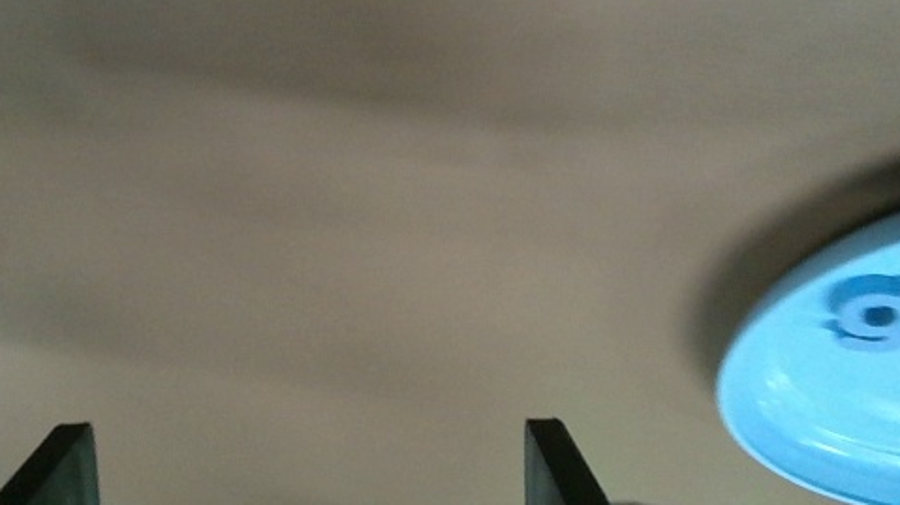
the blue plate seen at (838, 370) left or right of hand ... Right.
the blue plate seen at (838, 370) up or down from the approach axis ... Down.
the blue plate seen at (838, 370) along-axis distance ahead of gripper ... 4.0 in.
